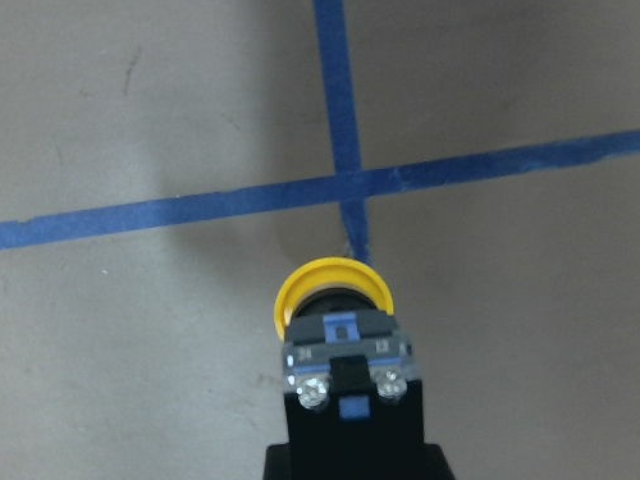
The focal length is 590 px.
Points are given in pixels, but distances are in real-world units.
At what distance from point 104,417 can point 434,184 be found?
0.16m

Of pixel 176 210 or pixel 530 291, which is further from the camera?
pixel 530 291

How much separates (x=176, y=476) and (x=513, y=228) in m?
0.17

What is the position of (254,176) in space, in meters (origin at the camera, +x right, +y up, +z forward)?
(-0.024, 0.023, 0.217)

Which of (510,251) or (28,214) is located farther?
(510,251)

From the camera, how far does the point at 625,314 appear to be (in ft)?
0.82

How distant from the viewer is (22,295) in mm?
218

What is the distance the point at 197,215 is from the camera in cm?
21.8

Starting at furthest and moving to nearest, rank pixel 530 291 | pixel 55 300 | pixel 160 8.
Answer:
pixel 530 291, pixel 55 300, pixel 160 8

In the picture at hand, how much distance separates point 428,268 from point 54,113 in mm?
147

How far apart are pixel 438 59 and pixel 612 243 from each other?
103 millimetres

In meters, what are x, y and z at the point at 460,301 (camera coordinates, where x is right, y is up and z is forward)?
(0.056, -0.025, 0.239)

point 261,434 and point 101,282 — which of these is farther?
point 261,434

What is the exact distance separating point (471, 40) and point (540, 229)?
0.253ft

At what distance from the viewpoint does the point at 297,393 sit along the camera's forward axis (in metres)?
0.13

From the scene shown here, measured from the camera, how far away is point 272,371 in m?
0.24

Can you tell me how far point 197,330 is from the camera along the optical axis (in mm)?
229

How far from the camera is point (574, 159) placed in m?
0.23

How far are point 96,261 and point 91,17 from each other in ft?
0.28

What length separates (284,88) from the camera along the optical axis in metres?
0.21

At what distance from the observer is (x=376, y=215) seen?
22.6cm

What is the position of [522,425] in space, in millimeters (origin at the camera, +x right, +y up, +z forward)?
(89, -81, 258)

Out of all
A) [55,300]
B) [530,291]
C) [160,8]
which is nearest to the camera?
[160,8]
